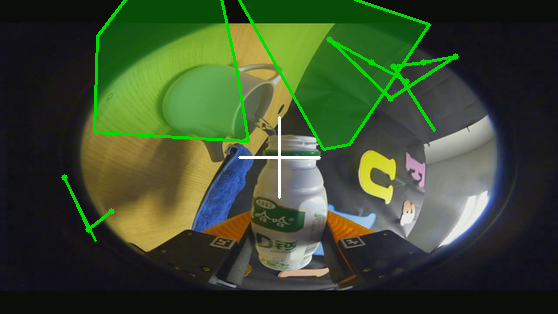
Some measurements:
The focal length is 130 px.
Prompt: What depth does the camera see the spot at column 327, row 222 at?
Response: 4.1 inches

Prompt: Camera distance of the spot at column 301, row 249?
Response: 3.6 inches

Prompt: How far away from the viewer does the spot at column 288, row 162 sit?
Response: 3.3 inches

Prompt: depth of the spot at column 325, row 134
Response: 25.0 inches

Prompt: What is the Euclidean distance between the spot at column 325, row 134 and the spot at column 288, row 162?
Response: 24.7 inches

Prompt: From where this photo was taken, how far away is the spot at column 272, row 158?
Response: 3.4 inches

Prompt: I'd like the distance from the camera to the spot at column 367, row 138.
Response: 23.8 inches

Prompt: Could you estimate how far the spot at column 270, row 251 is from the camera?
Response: 3.6 inches

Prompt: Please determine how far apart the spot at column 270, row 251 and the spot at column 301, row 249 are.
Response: 1.1 inches

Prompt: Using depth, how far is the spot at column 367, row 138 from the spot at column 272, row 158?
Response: 29.5 inches

